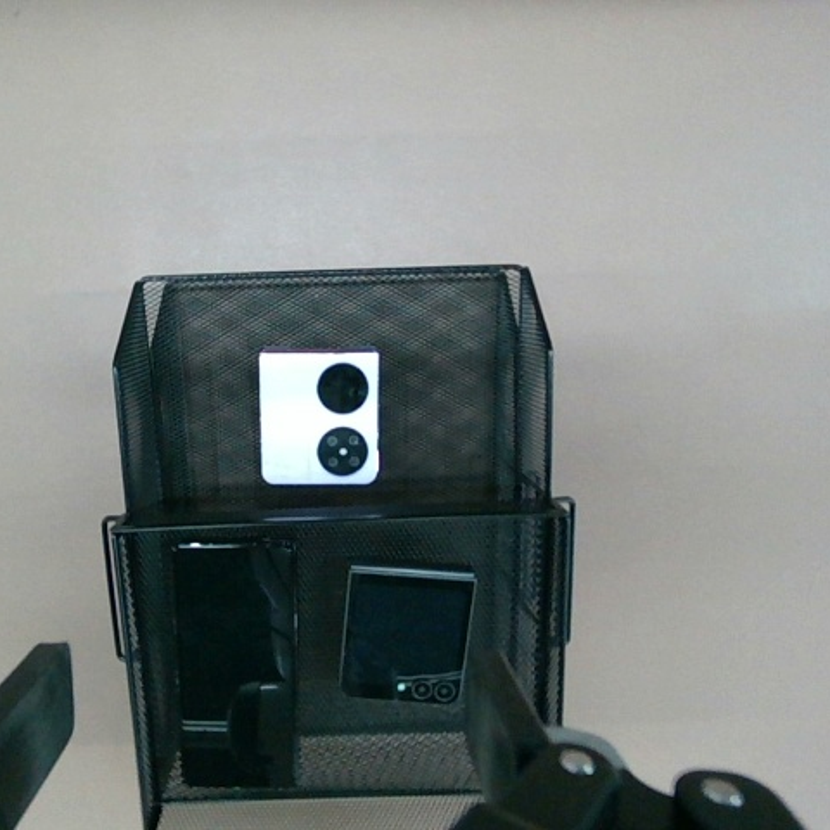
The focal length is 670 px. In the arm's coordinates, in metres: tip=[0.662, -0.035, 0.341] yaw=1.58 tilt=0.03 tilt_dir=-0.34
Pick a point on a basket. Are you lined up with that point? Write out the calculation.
Basket: at (332, 303)
Where the gripper would land: (302, 451)
Offset right in the image ~ 0.022 m
Offset up in the image ~ 0.095 m
Image right, in the arm's axes = (cos(yaw), sin(yaw)) = (cos(1.58), sin(1.58)) = (-0.009, 1.000)
Image up, in the arm's axes = (-sin(yaw), cos(yaw)) = (-1.000, -0.009)
Move = offset right * image right + offset up * image up = 0.022 * (-0.009, 1.000) + 0.095 * (-1.000, -0.009) = (-0.095, 0.021) m
Goal = tip + move = (0.662, -0.035) + (-0.095, 0.021) = (0.567, -0.014) m
Length of the move = sqrt((-0.095)**2 + 0.021**2) = 0.097 m
Lined up (within 0.02 m)? 0.097 >= 0.02, so no
